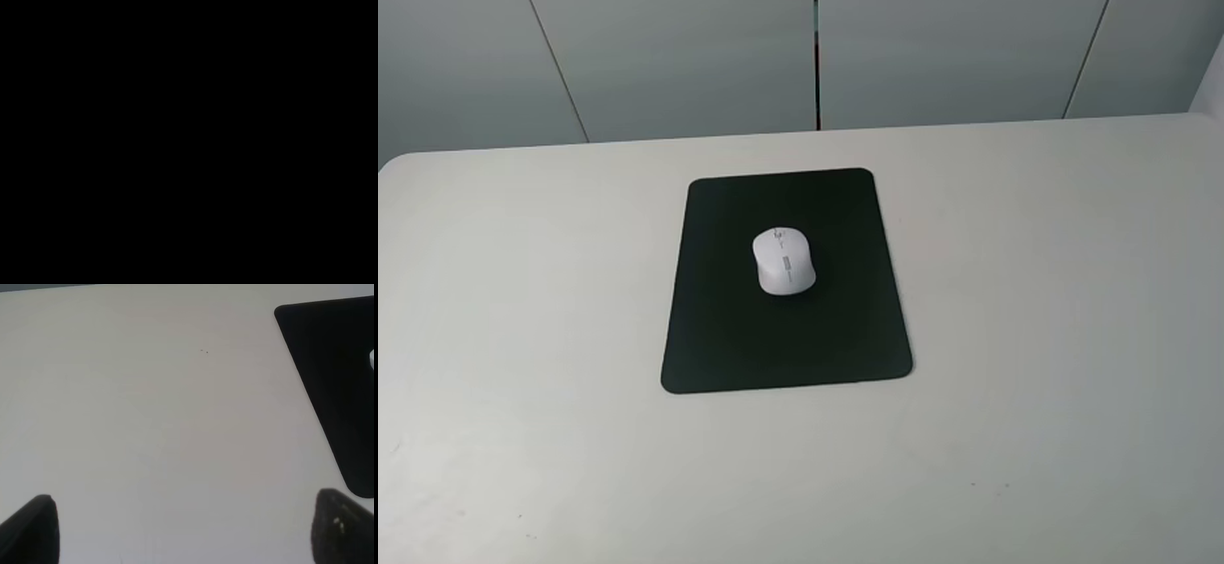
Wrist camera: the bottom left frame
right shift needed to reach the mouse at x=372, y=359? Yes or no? Yes
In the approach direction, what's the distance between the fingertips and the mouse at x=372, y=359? Looks like 0.339 meters.
